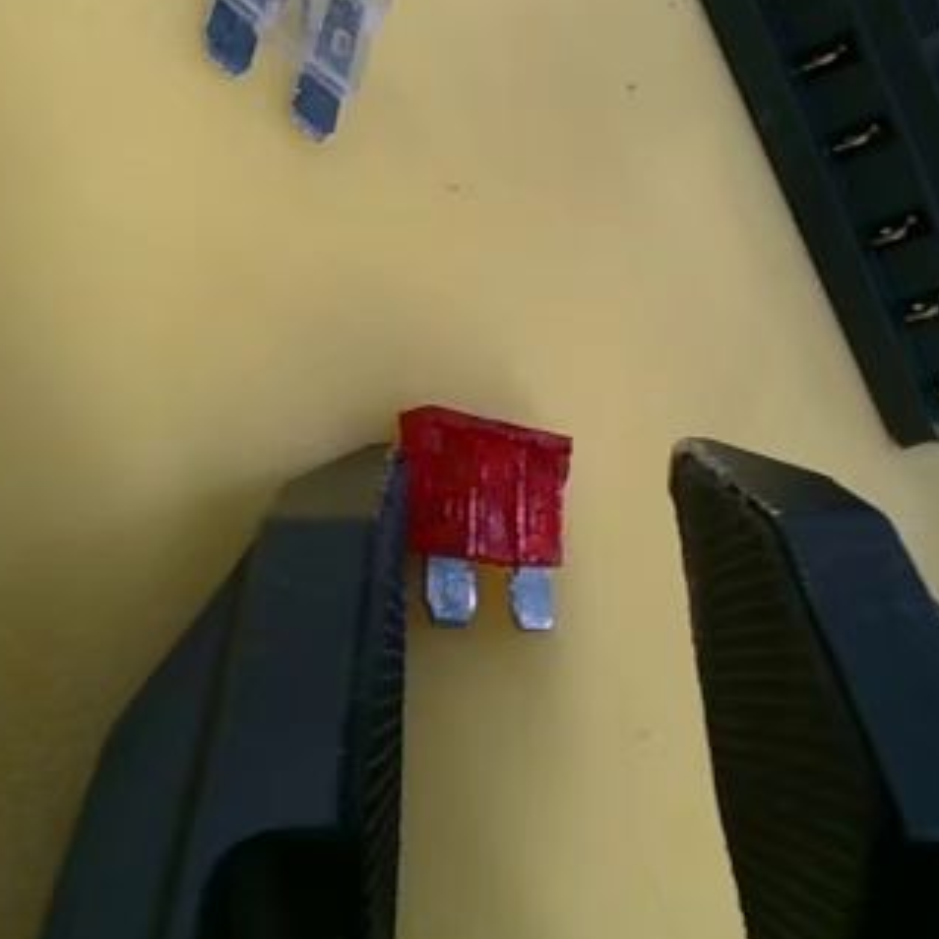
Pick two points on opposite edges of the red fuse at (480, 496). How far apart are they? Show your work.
True size ≈ 1.8 cm
Edges: (473, 612), (486, 420)
Size in pixels = √((486 - 473)² + (612 - 420)²) = 192 px
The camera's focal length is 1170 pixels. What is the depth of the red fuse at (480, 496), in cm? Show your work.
Distance = focal length × true size / size in pixels = 1170 × 1.8 / 192 = 11.0 cm
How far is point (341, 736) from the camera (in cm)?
6.1
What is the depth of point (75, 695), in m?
0.077
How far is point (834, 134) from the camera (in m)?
0.206
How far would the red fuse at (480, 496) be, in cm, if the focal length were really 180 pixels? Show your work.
Distance = focal length × true size / size in pixels = 180 × 1.8 / 192 = 1.7 cm
